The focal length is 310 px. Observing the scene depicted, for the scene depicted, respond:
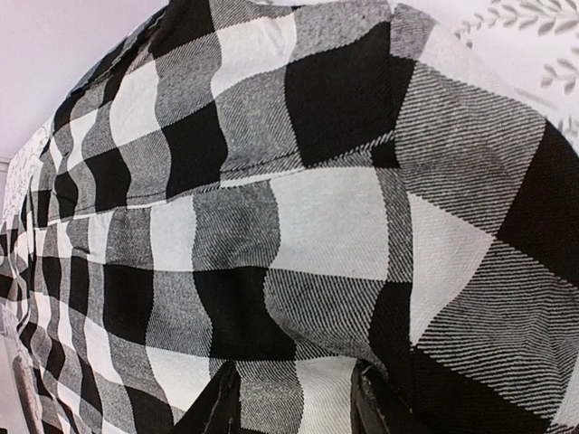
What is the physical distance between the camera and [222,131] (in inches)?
5.11

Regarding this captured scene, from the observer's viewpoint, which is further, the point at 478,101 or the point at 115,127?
the point at 115,127

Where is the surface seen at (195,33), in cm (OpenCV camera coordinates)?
(-5.1, -9.7, 14.0)

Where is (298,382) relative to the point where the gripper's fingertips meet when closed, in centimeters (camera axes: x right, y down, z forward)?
(0.1, 0.9, 0.8)

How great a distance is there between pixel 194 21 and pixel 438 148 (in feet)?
0.466

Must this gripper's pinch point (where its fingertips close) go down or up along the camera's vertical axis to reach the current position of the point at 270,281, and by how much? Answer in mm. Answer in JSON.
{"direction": "up", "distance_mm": 29}

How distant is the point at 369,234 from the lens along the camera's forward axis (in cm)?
9.3

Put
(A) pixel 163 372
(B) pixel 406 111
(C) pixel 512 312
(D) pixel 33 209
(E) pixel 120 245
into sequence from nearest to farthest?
1. (C) pixel 512 312
2. (B) pixel 406 111
3. (A) pixel 163 372
4. (E) pixel 120 245
5. (D) pixel 33 209

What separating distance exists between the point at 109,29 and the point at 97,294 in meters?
0.202

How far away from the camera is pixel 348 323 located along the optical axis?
9.2cm

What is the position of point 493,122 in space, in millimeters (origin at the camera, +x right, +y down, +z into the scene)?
(60, -28, 75)

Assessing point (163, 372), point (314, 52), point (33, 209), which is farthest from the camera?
point (33, 209)

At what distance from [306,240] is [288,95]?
2.20 inches

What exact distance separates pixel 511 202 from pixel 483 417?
62 millimetres

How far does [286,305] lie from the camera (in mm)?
104

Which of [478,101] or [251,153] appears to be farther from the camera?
[251,153]

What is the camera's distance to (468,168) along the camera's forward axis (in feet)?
0.261

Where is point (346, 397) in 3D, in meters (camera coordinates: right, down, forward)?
(0.019, 0.062, 0.092)

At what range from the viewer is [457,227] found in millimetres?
80

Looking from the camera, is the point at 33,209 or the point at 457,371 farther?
the point at 33,209

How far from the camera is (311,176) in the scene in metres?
0.106

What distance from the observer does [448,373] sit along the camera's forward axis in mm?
72

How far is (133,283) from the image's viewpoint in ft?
0.500

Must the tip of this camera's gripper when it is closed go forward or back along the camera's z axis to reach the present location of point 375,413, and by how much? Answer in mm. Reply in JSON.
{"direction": "back", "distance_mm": 29}

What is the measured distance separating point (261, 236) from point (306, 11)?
0.316ft

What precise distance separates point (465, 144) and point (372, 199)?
0.034 meters

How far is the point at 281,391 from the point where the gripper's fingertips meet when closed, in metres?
0.017
